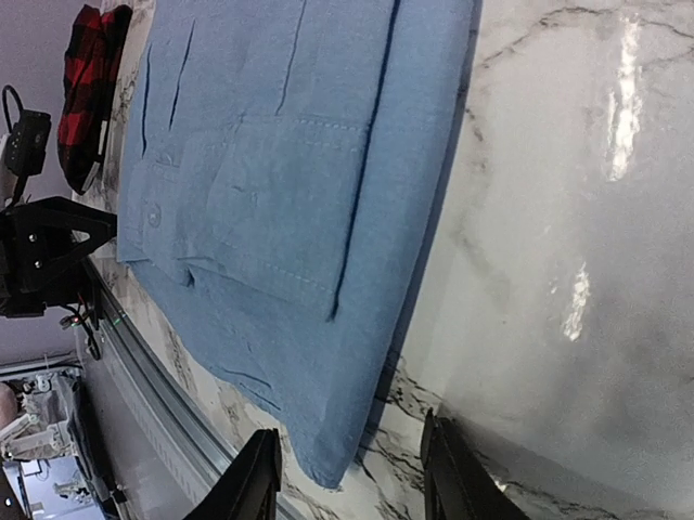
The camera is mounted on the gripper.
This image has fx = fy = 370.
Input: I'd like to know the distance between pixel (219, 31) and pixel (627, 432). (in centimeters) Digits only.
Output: 21.1
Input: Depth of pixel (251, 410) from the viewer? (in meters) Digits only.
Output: 0.166
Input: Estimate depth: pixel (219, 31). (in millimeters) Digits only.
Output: 148
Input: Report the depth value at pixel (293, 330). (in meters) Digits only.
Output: 0.122
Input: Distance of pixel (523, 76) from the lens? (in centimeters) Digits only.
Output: 7.5
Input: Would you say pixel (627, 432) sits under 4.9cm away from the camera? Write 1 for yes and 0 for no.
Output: 0
